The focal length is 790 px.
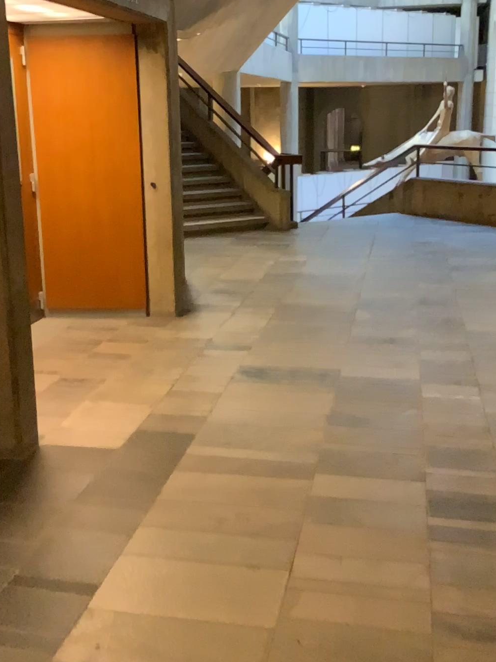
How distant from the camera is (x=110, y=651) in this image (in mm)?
2316

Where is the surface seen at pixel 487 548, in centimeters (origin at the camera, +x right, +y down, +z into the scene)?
(82, 74, 278)

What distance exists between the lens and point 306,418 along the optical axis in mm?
3889

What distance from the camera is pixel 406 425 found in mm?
3783

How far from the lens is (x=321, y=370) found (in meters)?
4.52

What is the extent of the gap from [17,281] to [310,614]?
189cm

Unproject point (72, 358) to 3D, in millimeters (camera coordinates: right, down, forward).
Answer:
(-1066, 168, 4837)

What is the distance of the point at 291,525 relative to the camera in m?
2.95

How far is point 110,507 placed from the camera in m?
3.10

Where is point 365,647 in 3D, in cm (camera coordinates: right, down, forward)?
(33, 89, 231)

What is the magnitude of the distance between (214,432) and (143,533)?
0.89 m

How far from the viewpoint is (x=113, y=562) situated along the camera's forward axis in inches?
108

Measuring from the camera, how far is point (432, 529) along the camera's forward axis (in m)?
2.90

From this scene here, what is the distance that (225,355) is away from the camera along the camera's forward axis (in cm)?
478
